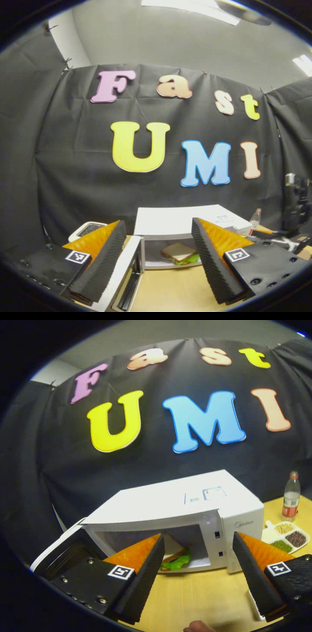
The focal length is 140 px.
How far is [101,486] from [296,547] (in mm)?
862

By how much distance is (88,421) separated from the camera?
64.6cm

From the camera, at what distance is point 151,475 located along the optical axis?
0.646m

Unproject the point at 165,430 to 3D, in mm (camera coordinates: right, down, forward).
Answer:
(35, -233, 598)

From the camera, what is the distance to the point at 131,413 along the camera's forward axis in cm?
60.4

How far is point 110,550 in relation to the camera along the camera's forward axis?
336 mm

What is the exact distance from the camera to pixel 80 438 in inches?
25.82

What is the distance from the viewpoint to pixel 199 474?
606 mm

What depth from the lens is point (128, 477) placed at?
0.661 meters

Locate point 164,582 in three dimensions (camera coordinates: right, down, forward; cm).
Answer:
(-0.8, 36.4, 30.7)

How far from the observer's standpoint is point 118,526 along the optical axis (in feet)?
0.938

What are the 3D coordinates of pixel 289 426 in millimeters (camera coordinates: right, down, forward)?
(681, -325, 434)

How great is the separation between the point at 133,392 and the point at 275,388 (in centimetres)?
79.7

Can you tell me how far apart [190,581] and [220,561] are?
0.412 ft

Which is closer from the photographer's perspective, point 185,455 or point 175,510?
point 175,510

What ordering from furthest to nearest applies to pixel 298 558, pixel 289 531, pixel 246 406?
pixel 246 406, pixel 289 531, pixel 298 558

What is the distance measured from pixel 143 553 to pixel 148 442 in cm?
56.8

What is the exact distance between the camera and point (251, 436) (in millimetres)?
513

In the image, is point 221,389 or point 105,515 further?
point 221,389

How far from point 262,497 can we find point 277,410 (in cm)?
56.0

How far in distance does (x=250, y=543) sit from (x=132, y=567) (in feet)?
0.360

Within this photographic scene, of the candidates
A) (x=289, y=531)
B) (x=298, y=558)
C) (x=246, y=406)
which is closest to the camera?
(x=298, y=558)

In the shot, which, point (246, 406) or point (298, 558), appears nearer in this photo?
point (298, 558)
